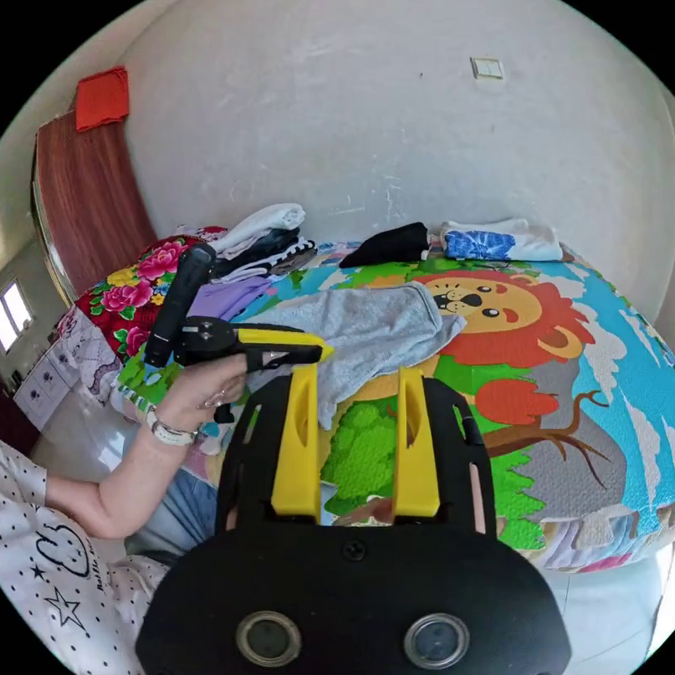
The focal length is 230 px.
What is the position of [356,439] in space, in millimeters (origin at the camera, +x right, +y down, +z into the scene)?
(20, 111, 242)

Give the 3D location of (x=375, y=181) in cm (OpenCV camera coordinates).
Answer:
(14.6, -64.8, 86.8)

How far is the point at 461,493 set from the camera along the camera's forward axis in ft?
0.17

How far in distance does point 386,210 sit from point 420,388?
1022 millimetres

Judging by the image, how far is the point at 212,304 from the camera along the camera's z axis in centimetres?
71.1

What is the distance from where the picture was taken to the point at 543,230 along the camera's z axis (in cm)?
55.8

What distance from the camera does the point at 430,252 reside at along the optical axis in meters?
0.73

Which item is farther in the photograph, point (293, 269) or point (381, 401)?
point (293, 269)

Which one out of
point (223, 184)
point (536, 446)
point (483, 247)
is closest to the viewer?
point (536, 446)

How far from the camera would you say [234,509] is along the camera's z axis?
53mm

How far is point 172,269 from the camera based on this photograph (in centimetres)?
91.9

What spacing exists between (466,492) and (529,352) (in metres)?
0.32

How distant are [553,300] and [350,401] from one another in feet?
1.48

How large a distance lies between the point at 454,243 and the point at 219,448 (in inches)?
29.02

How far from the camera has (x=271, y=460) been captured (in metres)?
0.07

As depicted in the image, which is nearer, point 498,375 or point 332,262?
point 498,375

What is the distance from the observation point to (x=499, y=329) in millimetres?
330

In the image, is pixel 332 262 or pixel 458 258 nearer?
pixel 458 258

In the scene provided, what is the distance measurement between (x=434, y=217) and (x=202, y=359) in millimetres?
990

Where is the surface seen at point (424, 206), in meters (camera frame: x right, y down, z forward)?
(0.342, -0.547, 0.858)

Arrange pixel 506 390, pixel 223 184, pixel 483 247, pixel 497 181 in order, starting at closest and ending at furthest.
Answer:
pixel 506 390 < pixel 483 247 < pixel 497 181 < pixel 223 184

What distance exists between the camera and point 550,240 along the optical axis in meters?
0.49

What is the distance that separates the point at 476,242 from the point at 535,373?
1.594 feet
